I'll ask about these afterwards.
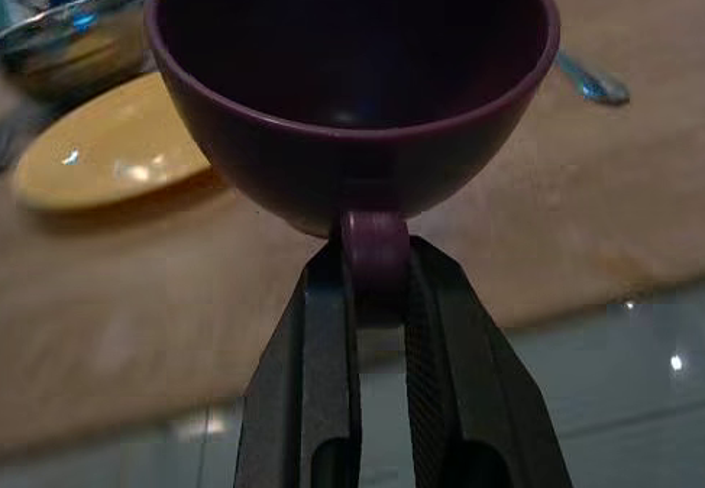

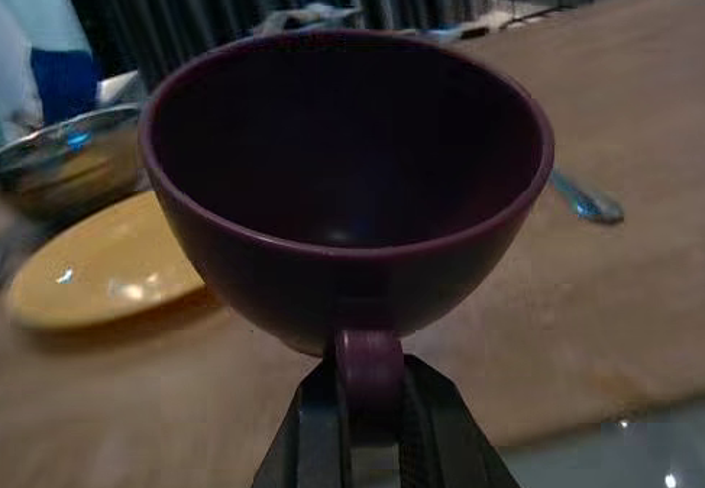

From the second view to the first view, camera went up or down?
down

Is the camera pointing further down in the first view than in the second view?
yes

